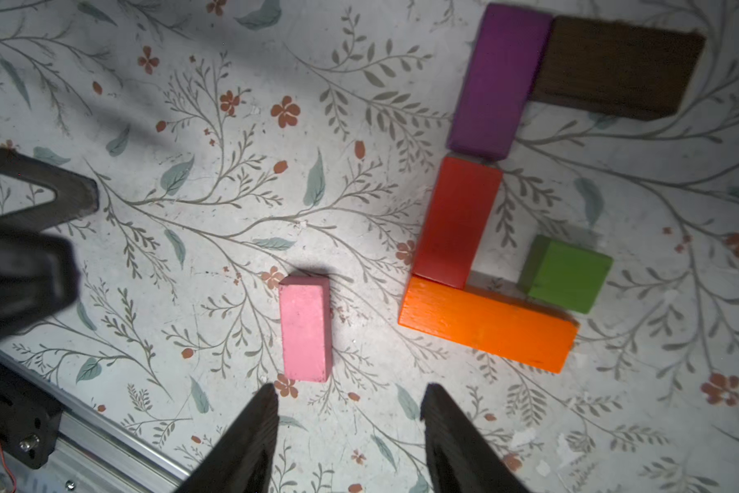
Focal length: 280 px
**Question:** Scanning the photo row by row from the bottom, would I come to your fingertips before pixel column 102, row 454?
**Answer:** No.

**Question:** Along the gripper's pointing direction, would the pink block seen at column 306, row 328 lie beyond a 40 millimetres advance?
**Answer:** Yes.

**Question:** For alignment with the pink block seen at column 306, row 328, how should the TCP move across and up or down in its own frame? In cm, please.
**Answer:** Left: 3.0 centimetres, down: 3.2 centimetres.

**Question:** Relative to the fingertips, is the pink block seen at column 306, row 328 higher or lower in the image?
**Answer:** Higher.

